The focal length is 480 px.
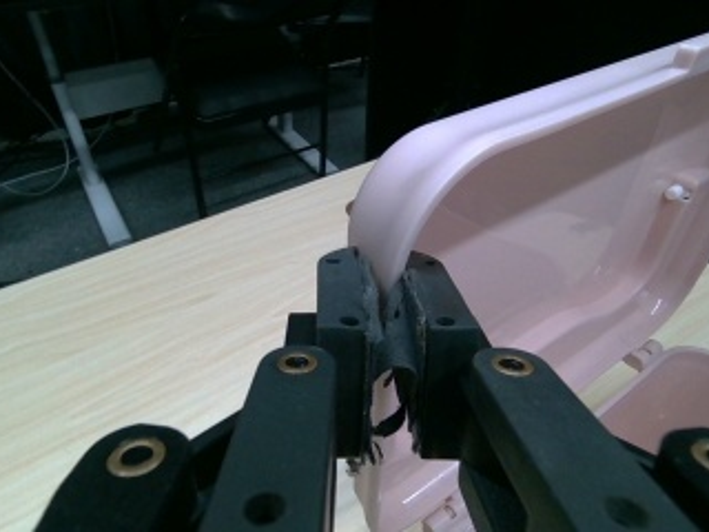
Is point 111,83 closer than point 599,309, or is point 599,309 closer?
point 599,309

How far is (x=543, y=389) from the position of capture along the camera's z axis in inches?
2.61

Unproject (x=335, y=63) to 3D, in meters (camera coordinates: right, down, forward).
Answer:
(-0.102, -1.067, 2.525)

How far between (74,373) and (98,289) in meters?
0.097

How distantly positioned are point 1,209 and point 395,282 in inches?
74.21

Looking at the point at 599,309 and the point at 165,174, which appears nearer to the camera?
the point at 599,309

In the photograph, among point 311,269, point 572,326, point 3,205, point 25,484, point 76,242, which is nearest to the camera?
point 572,326

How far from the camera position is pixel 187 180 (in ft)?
5.647

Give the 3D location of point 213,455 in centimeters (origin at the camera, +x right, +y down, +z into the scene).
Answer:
(-1.9, 2.6, 6.5)

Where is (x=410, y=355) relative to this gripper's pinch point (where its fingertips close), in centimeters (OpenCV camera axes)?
(0.5, 0.8, -2.9)

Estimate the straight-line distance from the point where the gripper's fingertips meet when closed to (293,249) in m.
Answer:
0.397

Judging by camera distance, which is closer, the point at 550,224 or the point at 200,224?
the point at 550,224

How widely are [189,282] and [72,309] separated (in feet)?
0.348

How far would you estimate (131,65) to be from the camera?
149.4 cm

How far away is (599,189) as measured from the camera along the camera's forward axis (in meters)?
0.206

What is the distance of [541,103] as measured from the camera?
0.115 m

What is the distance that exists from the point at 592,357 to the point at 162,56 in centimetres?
157.2

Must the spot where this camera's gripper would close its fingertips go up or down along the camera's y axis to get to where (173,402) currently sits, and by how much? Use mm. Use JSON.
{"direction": "down", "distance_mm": 98}

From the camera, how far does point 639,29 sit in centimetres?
94.8

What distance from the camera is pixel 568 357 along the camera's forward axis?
25.8 centimetres

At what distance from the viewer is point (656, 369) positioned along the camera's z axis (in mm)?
263

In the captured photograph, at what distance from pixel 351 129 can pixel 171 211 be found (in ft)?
2.945

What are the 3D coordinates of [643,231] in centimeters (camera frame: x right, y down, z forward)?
(14.7, -1.7, 24.9)

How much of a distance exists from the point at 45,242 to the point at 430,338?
5.508ft

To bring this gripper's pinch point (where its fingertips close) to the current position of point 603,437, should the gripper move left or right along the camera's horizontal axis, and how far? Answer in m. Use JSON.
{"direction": "right", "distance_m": 0.024}

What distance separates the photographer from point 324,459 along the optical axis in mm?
53

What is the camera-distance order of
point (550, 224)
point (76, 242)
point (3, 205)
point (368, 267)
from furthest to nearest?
point (3, 205) → point (76, 242) → point (550, 224) → point (368, 267)
